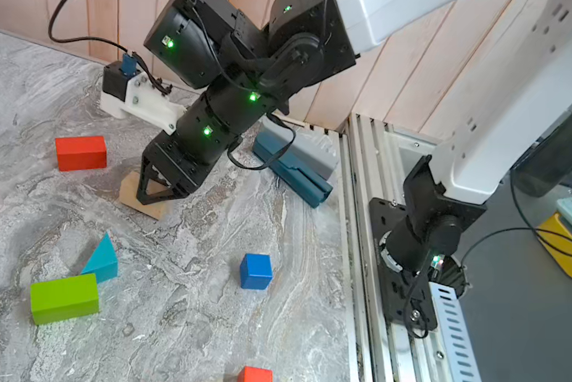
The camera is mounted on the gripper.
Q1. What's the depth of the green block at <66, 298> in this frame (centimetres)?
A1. Approximately 35.7 cm.

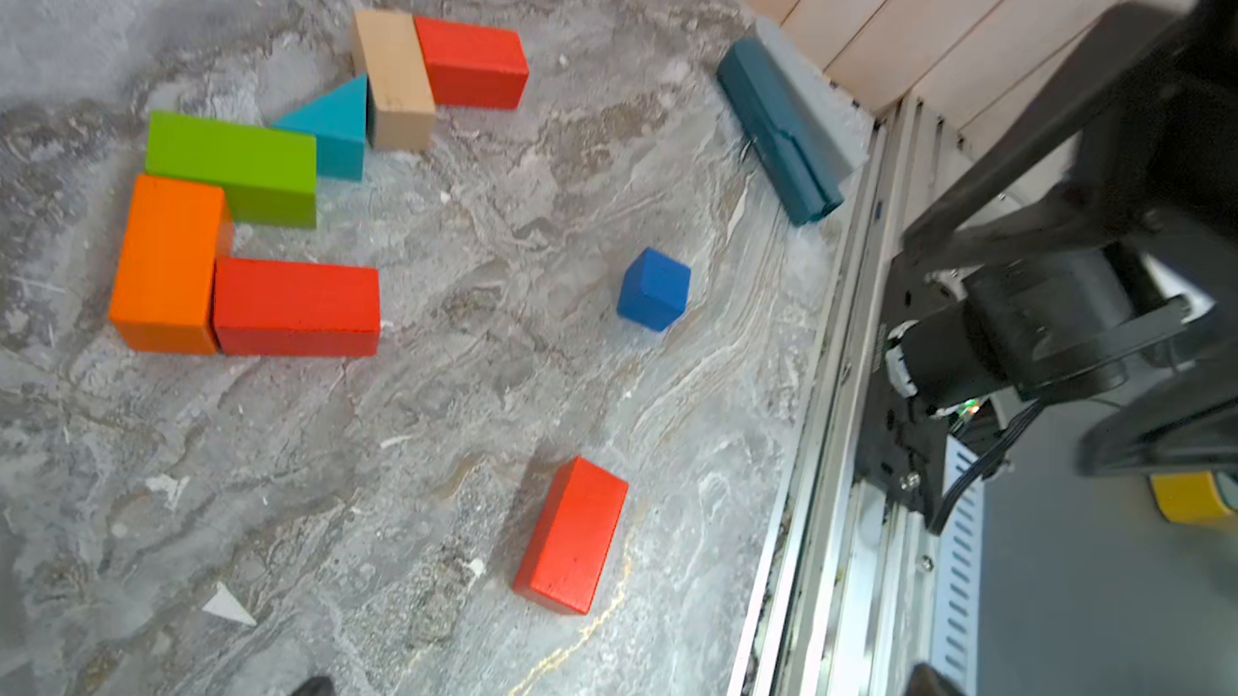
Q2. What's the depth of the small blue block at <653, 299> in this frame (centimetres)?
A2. Approximately 31.4 cm.

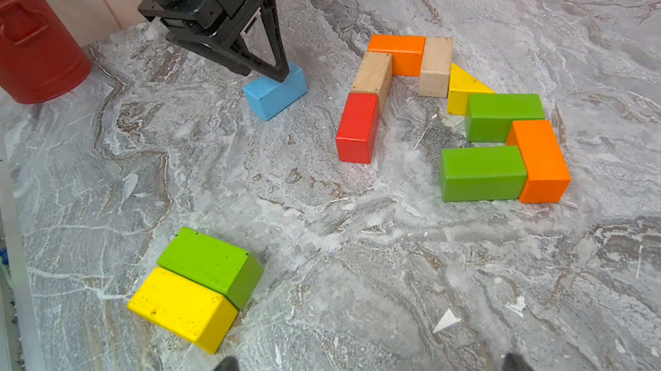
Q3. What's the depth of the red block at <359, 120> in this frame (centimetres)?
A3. Approximately 31.2 cm.

